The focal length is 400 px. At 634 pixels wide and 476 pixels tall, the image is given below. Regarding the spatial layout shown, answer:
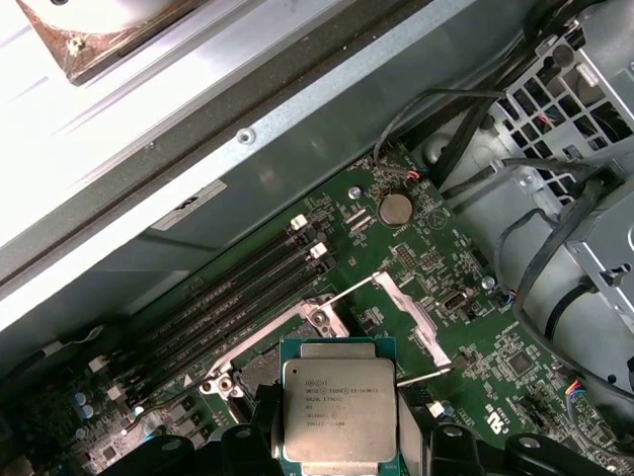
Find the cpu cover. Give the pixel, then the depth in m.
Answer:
[419, 319], 0.201 m

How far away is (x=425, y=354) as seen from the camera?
0.248 m

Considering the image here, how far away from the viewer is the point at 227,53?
28.5cm

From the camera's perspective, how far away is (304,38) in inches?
4.26

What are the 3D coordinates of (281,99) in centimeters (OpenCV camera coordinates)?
(-1.0, -3.7, 10.8)

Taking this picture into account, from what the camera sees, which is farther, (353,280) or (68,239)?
(353,280)

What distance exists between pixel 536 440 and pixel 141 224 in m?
0.119

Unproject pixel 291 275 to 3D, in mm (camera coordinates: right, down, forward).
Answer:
(-16, 24, 252)

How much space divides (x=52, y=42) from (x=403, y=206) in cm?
26.9

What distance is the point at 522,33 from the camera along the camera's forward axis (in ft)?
0.768

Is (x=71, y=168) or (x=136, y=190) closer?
(x=136, y=190)

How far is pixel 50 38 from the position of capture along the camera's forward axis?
280 mm

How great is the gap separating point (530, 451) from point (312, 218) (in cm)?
18.0

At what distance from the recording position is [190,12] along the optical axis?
28.8 cm

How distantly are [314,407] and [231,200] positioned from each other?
0.089 m

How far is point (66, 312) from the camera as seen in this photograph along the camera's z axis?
177 mm

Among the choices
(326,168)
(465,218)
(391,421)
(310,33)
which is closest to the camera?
(310,33)

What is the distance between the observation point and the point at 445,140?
27.2 cm
